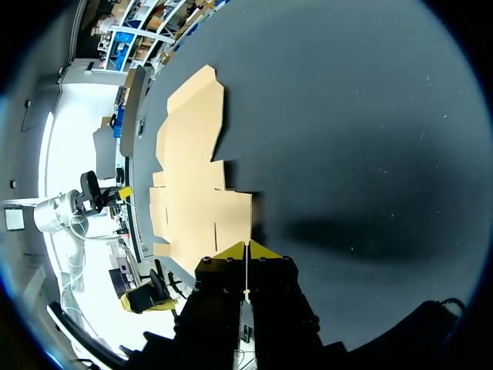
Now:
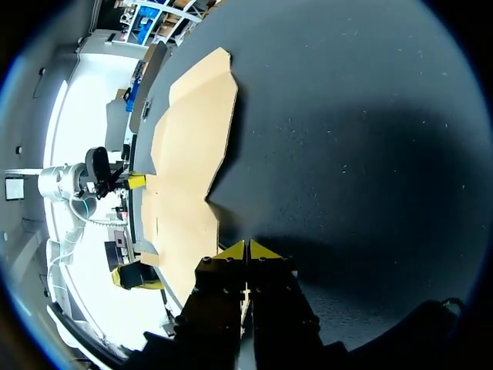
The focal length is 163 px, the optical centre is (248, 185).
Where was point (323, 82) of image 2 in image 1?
[269, 75]
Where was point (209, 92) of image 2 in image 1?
[203, 97]
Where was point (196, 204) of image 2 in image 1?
[203, 171]
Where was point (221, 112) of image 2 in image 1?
[214, 106]
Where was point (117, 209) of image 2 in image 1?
[118, 231]
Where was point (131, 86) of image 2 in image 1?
[116, 113]
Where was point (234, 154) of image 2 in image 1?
[226, 127]
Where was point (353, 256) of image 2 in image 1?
[304, 151]
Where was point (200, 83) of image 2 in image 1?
[194, 92]
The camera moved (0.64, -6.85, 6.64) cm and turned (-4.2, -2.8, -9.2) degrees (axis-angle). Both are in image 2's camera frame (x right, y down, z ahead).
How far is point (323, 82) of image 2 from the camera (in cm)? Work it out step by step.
Same point in image 1: (269, 75)
Lens distortion: too large to triangulate
Depth ≈ 7.8 cm
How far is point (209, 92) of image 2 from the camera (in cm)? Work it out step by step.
Same point in image 1: (203, 97)
Lens distortion: too large to triangulate
Depth ≈ 16.3 cm
